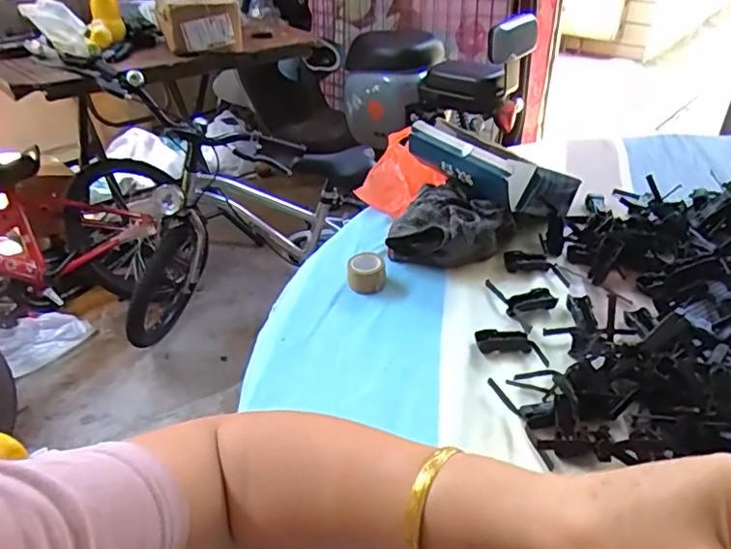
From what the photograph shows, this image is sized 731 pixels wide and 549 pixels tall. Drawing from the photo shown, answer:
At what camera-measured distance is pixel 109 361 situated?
181.2cm

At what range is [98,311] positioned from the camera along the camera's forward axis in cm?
195.9

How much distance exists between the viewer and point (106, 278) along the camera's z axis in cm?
174.7

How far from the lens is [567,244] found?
0.624 m

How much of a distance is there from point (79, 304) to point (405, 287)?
66.45 inches

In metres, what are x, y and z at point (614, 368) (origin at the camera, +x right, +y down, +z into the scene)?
(0.196, 0.074, 0.447)

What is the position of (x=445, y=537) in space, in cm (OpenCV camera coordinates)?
(3.5, 11.7, 25.2)

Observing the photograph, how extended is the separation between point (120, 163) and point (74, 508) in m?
1.906

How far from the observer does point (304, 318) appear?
53.3cm

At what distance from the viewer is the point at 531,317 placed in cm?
53.3

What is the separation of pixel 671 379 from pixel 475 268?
0.228m

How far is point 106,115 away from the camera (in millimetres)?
2116

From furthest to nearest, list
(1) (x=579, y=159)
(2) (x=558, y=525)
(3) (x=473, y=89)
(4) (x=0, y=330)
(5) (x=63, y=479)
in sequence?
(3) (x=473, y=89), (4) (x=0, y=330), (1) (x=579, y=159), (5) (x=63, y=479), (2) (x=558, y=525)

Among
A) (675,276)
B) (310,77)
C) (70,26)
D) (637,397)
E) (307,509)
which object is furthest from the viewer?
(310,77)

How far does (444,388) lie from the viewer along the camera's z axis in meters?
0.467

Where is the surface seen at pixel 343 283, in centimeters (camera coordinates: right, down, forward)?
(-2.2, 0.9, 57.3)

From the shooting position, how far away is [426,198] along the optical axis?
0.629 metres

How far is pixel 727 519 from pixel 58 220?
2.063m

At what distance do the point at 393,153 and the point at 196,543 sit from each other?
0.563 metres

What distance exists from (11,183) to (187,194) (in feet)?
2.022

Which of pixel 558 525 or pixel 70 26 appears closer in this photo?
pixel 558 525

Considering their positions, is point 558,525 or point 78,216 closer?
point 558,525

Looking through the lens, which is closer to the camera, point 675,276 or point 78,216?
point 675,276
